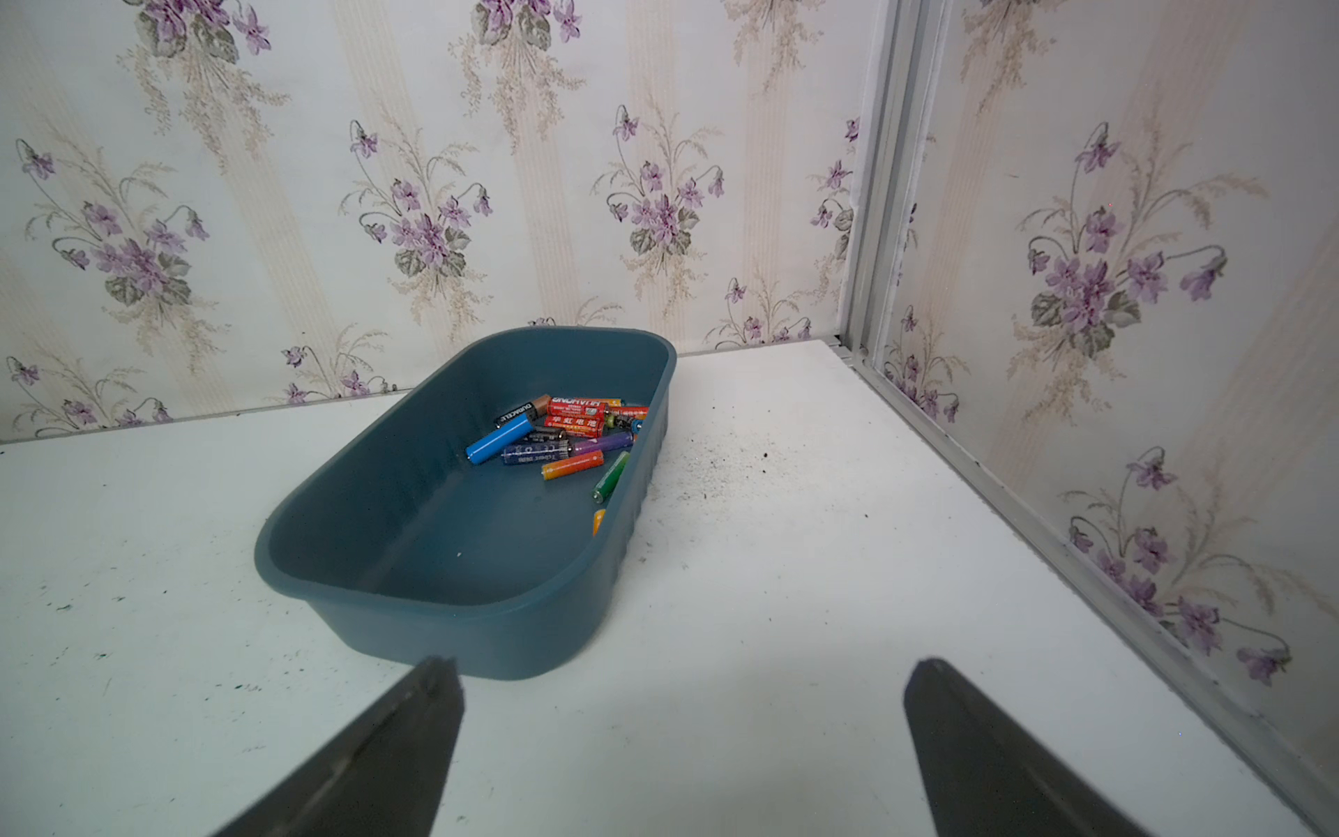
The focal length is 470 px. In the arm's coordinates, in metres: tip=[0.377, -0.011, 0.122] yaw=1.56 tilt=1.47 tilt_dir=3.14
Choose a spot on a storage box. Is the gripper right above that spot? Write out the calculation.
Storage box: pixel (448, 625)
Where the gripper would land: below the picture
Gap right in the picture ~ -0.090 m
Gap up in the picture ~ 0.059 m
Picture right, in the arm's axes = (cos(yaw), sin(yaw)) = (cos(1.56), sin(1.56)) = (0.011, 1.000)
Picture up, in the arm's axes = (-sin(yaw), cos(yaw)) = (-1.000, 0.011)
Move = gap right * picture right + gap up * picture up = -0.090 * (0.011, 1.000) + 0.059 * (-1.000, 0.011) = (-0.060, -0.089) m
Goal = tip + move = (0.377, -0.011) + (-0.060, -0.089) = (0.317, -0.100) m
Distance to move = sqrt((-0.060)**2 + (-0.089)**2) = 0.107 m
Lined up (within 0.02 m)? 0.107 >= 0.02, so no
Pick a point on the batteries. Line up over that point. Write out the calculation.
Batteries: pixel (572, 437)
Where the gripper would land: below the picture
Gap right in the picture ~ -0.083 m
Gap up in the picture ~ 0.243 m
Picture right, in the arm's axes = (cos(yaw), sin(yaw)) = (cos(1.56), sin(1.56)) = (0.011, 1.000)
Picture up, in the arm's axes = (-sin(yaw), cos(yaw)) = (-1.000, 0.011)
Move = gap right * picture right + gap up * picture up = -0.083 * (0.011, 1.000) + 0.243 * (-1.000, 0.011) = (-0.244, -0.080) m
Goal = tip + move = (0.377, -0.011) + (-0.244, -0.080) = (0.133, -0.091) m
Distance to move = sqrt((-0.244)**2 + (-0.080)**2) = 0.257 m
Lined up already (within 0.02 m)? 0.257 >= 0.02, so no
